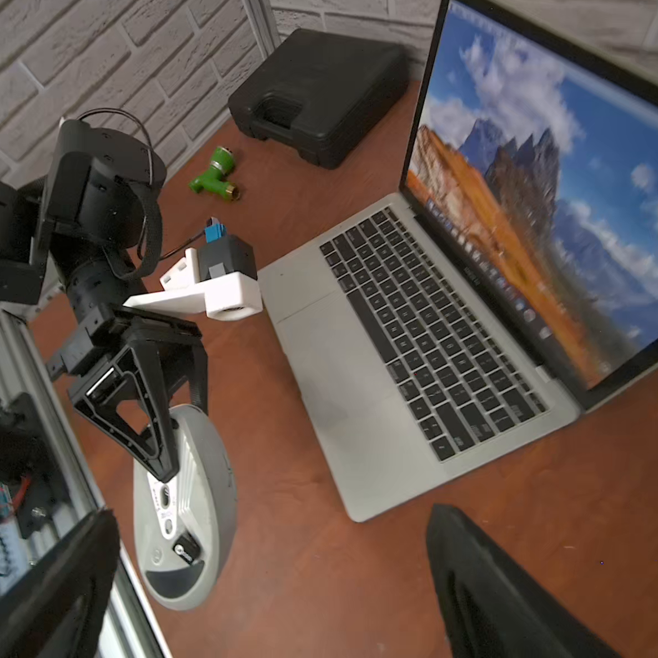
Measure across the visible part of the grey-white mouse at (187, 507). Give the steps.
Actual size ≈ 6.4 cm
Opposite edges: (133, 507), (237, 507)
Size in pixels = 237 − 133 = 104 px
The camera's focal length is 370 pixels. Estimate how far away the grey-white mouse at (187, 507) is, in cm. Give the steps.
Distance from the camera = focal length × actual size / size in pixels = 370 × 6.4 / 104 = 22.8 cm
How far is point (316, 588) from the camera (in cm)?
33.1
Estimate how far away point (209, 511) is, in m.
0.209
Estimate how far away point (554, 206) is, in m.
0.274
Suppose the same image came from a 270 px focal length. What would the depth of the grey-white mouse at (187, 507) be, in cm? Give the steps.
Distance from the camera = focal length × actual size / size in pixels = 270 × 6.4 / 104 = 16.6 cm
